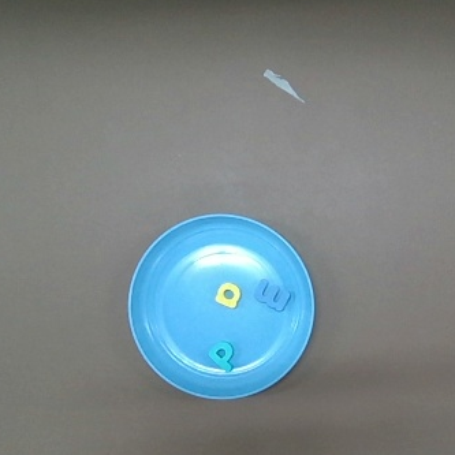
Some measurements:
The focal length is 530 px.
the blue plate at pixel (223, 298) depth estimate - 58cm
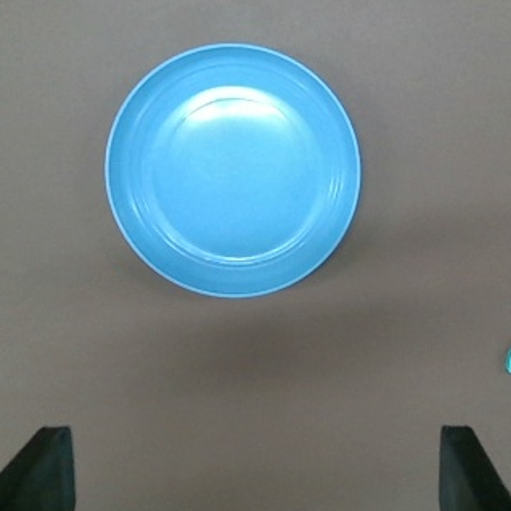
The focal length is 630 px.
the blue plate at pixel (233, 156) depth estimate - 50cm
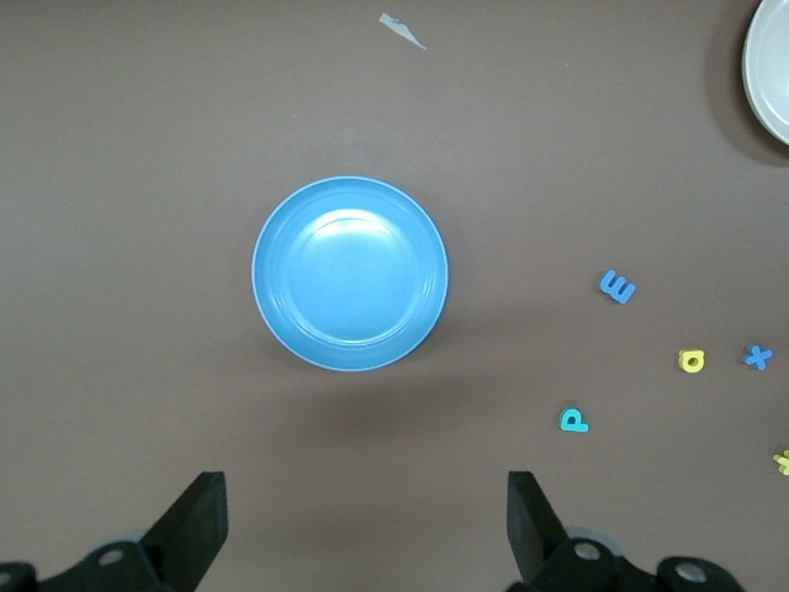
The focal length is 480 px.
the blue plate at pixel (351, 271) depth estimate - 50cm
